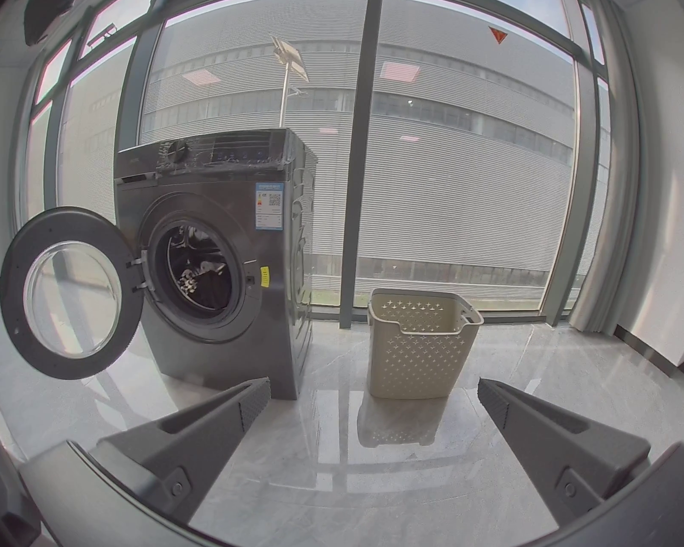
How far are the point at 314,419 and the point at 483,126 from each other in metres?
1.526

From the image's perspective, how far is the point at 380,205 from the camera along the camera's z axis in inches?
41.18

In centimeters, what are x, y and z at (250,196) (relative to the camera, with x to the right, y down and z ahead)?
(-21.7, -17.8, 49.0)

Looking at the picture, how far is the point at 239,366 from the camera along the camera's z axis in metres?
0.670

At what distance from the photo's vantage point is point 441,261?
1.145 m

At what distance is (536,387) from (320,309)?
3.826ft

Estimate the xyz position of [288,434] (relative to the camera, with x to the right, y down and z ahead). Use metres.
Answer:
(-0.179, 0.502, 0.604)

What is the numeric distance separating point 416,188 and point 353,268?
0.507m

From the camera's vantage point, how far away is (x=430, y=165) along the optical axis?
0.972 meters

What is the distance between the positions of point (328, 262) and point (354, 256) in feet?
0.558

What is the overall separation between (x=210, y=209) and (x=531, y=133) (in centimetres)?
159.7

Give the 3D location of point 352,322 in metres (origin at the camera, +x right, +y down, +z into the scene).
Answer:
(0.057, 0.277, 1.253)

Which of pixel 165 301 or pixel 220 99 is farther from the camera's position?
pixel 220 99

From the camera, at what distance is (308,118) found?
964 millimetres

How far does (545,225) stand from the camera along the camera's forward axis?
1.046 m

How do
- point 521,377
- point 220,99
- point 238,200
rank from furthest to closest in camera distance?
point 220,99
point 521,377
point 238,200

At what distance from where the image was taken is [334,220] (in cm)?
110.3

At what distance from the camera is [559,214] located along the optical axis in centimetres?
101.4

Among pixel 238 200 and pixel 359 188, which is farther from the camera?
pixel 359 188

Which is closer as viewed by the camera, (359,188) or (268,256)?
(268,256)

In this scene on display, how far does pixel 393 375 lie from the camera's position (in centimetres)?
69.6

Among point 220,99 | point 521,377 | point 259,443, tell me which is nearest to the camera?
point 259,443

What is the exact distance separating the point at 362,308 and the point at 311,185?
2.421ft
